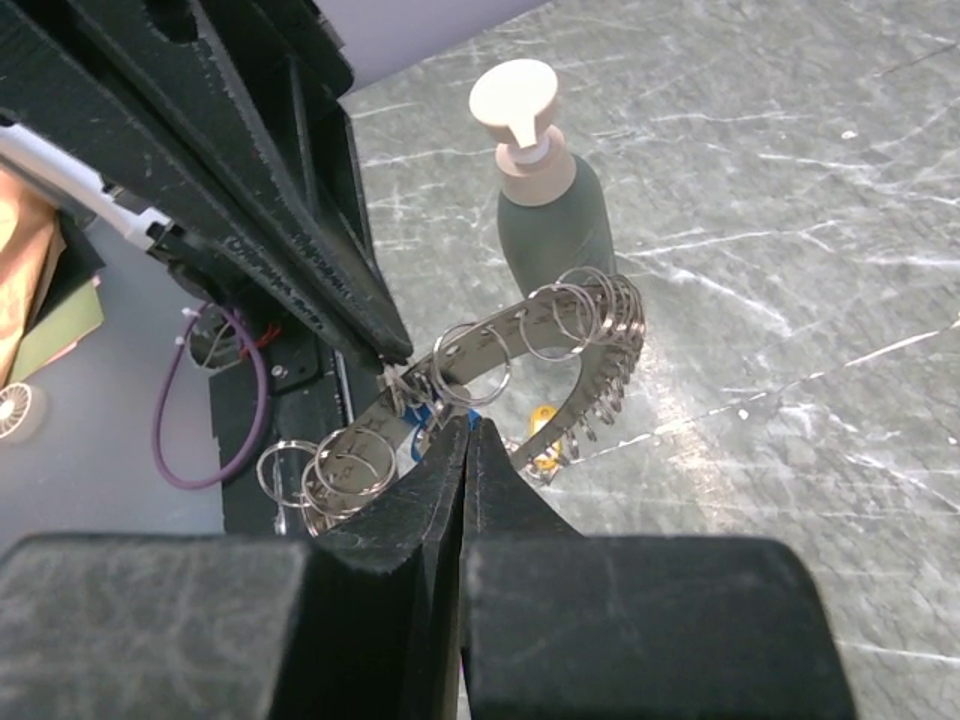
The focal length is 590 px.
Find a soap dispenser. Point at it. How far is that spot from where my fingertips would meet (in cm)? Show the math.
Where the fingertips would meet: pixel (469, 430), depth ≈ 14.9 cm
Soap dispenser: pixel (551, 209), depth ≈ 35.7 cm
Forward = object depth − fingertip depth = 35.7 − 14.9 = 20.8 cm
Right of the fingertips ≈ 4.2 cm
Down from the fingertips ≈ -10.8 cm
Total distance = √(forward² + right² + down²) = √(20.8² + 4.2² + (-10.8)²) = 23.8 cm
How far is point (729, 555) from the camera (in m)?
0.033
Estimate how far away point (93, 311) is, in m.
0.645
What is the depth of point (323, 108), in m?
0.163
